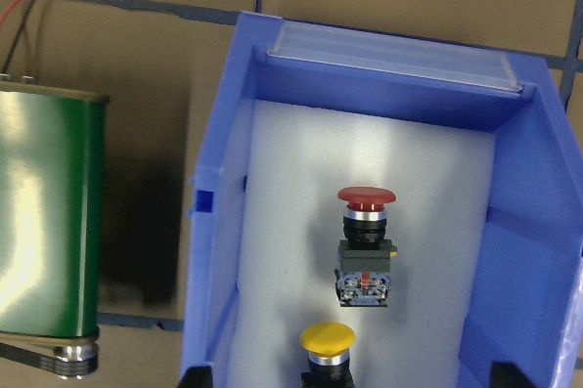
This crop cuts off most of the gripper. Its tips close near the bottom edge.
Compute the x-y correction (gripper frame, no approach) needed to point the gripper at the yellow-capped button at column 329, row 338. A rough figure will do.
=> 3 mm to the left and 47 mm down.
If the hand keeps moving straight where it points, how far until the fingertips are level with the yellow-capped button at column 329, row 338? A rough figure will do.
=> 150 mm.
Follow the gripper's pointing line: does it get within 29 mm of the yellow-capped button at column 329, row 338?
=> No.
